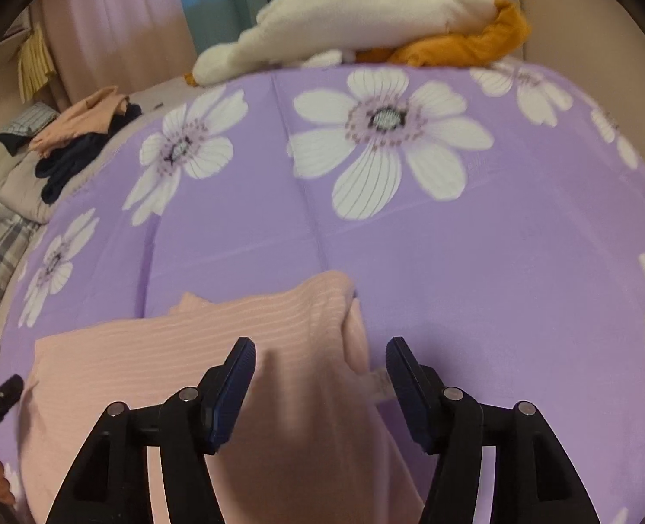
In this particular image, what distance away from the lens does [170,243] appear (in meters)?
0.238

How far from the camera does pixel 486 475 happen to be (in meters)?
0.085

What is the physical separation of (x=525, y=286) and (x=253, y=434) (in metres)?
0.191

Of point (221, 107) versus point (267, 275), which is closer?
point (267, 275)

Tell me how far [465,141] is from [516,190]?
78 millimetres

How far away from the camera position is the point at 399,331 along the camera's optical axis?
0.486ft

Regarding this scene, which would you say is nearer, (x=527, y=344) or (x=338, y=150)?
(x=527, y=344)

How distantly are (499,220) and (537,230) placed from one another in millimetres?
37

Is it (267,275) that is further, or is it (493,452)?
(267,275)

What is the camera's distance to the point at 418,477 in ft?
0.312

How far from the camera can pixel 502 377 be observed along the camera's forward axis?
0.116m

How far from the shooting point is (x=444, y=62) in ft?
1.000

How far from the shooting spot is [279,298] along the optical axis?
175mm

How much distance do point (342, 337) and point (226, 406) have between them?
84mm

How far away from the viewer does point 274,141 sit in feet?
0.925

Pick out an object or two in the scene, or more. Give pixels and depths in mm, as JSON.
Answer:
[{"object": "small white label", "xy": [378, 384], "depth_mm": 124}]

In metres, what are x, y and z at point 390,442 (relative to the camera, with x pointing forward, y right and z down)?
(0.101, 0.032, 0.083)

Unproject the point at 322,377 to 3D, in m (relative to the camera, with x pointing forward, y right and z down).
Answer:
(0.126, 0.000, 0.058)
